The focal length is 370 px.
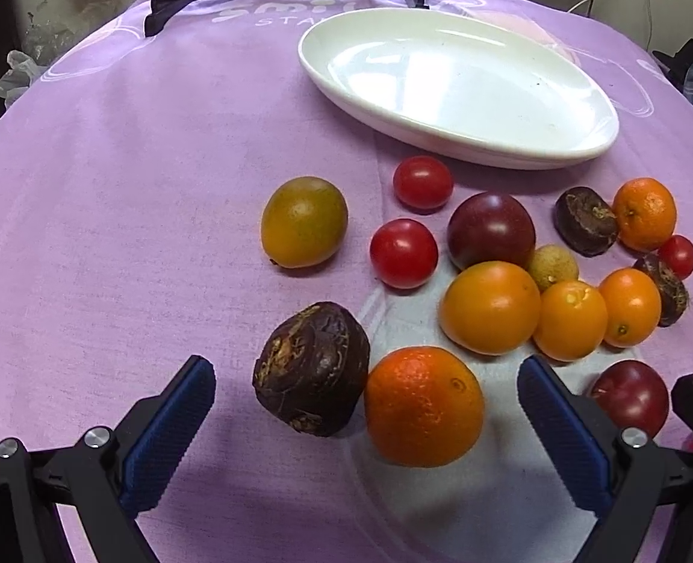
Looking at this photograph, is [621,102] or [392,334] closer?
[392,334]

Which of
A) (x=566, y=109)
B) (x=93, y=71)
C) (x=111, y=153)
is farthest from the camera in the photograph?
(x=93, y=71)

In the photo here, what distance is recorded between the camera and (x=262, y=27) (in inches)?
12.26

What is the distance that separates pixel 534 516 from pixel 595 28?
0.69 metres

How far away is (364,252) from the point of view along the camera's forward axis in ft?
0.57

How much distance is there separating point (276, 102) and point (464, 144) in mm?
144

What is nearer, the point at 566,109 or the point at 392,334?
the point at 392,334

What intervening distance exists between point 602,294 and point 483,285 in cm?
6.8

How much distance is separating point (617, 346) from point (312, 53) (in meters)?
0.27

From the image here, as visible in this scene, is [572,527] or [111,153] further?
[111,153]

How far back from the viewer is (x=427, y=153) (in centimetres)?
21.3

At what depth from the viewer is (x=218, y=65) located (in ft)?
0.89

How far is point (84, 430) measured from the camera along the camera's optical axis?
0.12m

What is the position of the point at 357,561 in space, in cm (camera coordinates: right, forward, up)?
(0.3, 10.4, -9.9)

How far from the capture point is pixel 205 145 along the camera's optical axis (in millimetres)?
214

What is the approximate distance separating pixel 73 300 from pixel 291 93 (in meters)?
0.20

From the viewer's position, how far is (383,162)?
20.9 cm

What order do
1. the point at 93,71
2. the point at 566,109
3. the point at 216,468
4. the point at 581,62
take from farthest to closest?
the point at 581,62
the point at 93,71
the point at 566,109
the point at 216,468

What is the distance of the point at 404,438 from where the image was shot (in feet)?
0.35

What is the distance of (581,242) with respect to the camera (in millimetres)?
172

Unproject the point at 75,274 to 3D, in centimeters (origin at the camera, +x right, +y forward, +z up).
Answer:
(-14.6, 16.0, 0.1)

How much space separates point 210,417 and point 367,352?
0.221ft

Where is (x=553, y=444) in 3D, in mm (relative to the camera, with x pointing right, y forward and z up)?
(54, 81, -45)
